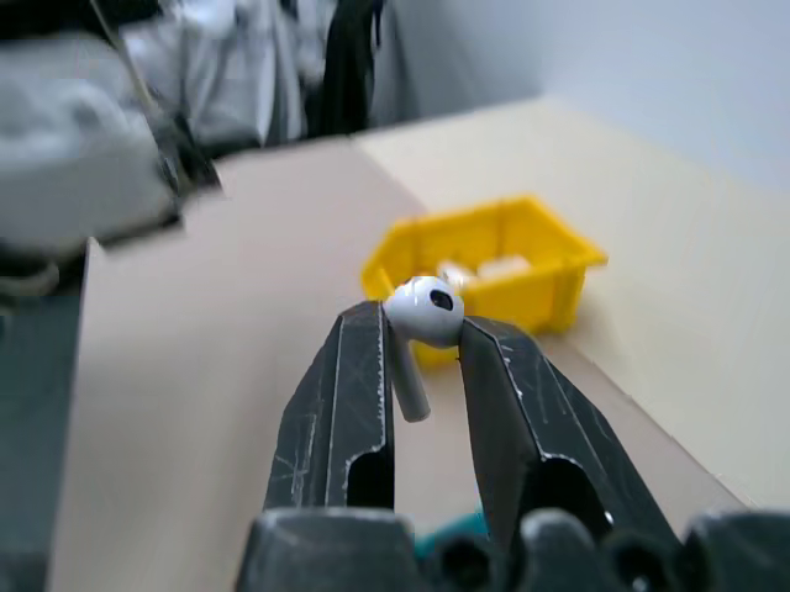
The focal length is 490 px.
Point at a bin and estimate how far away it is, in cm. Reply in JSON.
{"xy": [495, 252], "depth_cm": 45.0}
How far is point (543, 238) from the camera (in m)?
0.419
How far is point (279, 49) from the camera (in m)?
1.167
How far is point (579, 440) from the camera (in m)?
0.061
